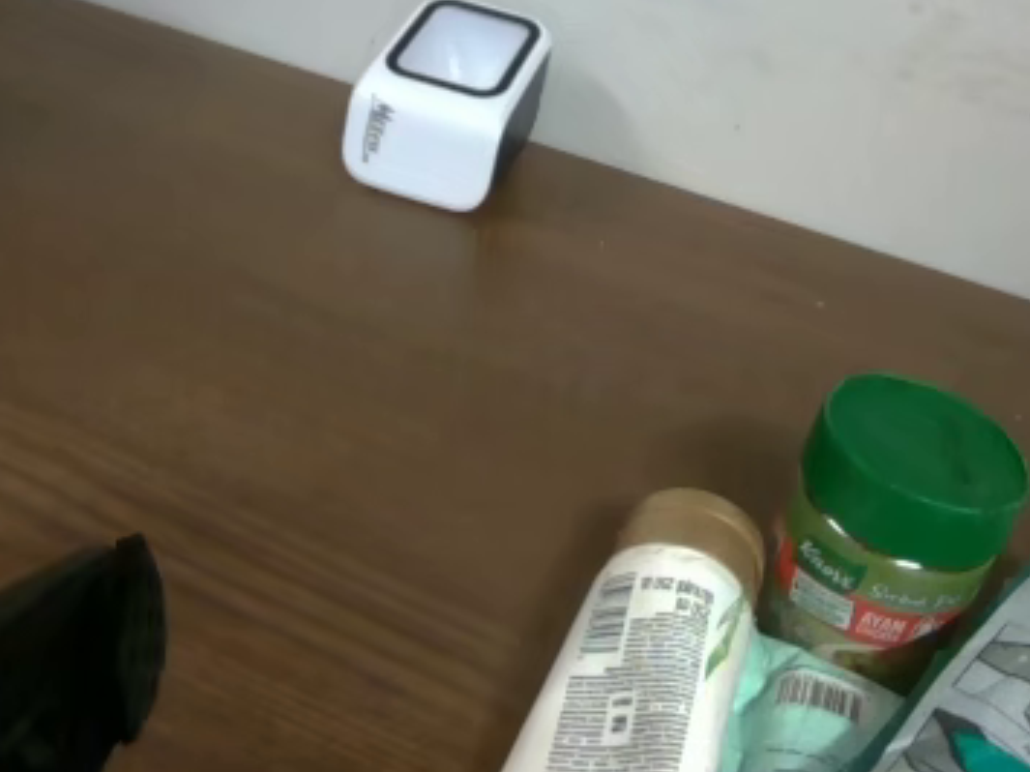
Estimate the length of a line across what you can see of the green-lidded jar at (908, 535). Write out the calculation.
True size ≈ 5.9 cm
Endpoints: (799, 487), (988, 570)
Apparent size = √((988 - 799)² + (570 - 487)²) = 206 px
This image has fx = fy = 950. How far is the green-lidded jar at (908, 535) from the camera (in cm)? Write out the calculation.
Depth = focal length · true size / apparent size = 950 · 5.9 / 206 = 27.2 cm
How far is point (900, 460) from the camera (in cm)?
27.7
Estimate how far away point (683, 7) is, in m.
0.600
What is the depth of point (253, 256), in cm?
46.1
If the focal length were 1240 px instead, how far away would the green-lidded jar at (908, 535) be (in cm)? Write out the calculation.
Depth = focal length · true size / apparent size = 1240 · 5.9 / 206 = 35.5 cm
